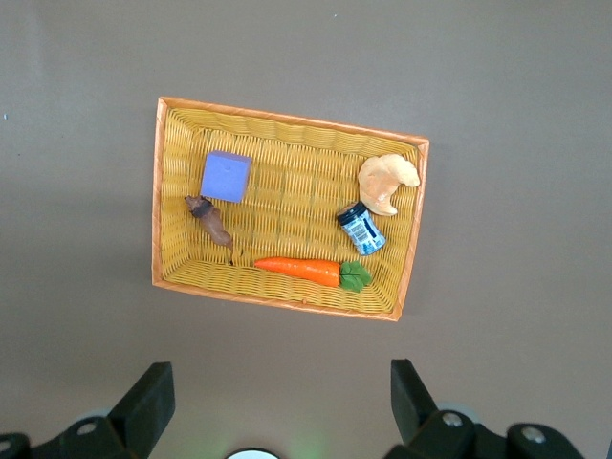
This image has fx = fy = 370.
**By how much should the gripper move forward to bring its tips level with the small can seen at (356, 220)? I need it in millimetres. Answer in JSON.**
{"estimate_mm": 404}

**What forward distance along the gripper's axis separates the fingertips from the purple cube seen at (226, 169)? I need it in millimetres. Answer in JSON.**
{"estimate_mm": 382}

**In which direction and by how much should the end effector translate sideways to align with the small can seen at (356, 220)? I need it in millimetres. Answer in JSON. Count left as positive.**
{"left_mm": -87}

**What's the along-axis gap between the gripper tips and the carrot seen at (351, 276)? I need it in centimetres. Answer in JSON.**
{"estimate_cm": 41.6}

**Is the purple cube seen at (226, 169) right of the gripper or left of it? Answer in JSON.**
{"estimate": "left"}

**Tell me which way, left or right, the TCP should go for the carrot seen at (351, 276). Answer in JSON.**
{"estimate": "right"}

